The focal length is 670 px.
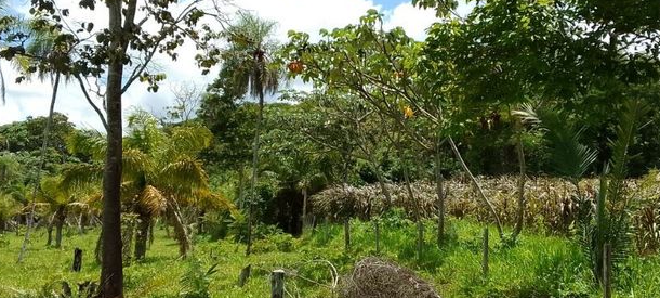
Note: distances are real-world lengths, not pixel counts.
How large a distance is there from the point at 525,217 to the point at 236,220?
11.8 metres

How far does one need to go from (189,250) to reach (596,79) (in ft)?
50.6

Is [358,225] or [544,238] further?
[358,225]

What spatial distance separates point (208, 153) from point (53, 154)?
20.7 meters

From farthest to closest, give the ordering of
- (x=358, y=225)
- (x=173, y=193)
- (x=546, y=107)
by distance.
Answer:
(x=358, y=225), (x=173, y=193), (x=546, y=107)

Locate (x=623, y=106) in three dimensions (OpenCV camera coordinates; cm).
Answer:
(321, -46, 708)

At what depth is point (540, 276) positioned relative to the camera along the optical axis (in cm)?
973

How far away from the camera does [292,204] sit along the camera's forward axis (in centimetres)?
3039

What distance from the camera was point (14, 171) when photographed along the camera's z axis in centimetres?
4449

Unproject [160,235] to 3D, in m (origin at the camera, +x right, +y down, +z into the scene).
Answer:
(-8.53, 4.36, 34.93)

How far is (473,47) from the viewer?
661 cm

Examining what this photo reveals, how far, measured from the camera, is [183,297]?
1062 centimetres

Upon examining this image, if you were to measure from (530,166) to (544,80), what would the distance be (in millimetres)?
30192

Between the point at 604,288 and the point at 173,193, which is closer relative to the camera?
the point at 604,288

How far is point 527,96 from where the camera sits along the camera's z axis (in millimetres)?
7198

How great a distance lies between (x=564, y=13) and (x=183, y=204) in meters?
16.3

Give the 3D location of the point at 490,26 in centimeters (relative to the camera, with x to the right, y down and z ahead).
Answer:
(152, -116, 620)

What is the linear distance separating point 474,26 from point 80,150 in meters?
13.2

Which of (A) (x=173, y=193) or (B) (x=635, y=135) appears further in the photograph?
(A) (x=173, y=193)

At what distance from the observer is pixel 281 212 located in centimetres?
3014

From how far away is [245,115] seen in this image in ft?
96.5

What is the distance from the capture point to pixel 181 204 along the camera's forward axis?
20.2 metres

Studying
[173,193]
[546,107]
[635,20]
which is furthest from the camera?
[173,193]
